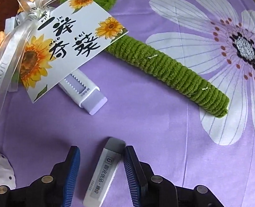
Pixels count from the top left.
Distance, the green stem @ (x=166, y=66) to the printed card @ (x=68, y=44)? 9.1 cm
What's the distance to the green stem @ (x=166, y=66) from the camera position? 12.4 cm
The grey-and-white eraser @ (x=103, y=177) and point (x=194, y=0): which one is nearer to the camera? the grey-and-white eraser @ (x=103, y=177)
